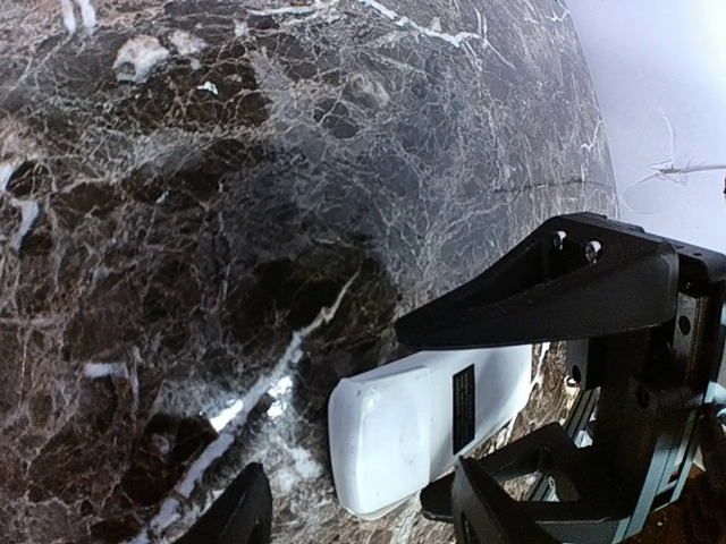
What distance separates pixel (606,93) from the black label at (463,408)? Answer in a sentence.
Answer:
Measured in 3D, the distance from pixel (606,93) to the black label at (463,408) is 594 mm.
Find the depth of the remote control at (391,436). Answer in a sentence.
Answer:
The remote control at (391,436) is at a depth of 119 mm.
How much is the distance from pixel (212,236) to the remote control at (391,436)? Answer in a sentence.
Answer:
Between pixel (212,236) and the remote control at (391,436), the distance is 83 mm.
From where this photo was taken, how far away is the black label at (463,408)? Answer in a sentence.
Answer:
The camera's distance to the black label at (463,408) comes out to 150 mm.
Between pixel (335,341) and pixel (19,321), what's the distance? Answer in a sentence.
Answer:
The straight-line distance between pixel (335,341) and pixel (19,321) is 95 mm.
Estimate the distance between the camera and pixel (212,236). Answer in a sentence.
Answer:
In this image, the depth of pixel (212,236) is roughly 101 mm.
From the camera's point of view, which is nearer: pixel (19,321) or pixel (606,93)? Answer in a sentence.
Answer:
Looking at pixel (19,321) and pixel (606,93), the camera sits closer to pixel (19,321).
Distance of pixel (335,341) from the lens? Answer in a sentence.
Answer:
The depth of pixel (335,341) is 129 mm.
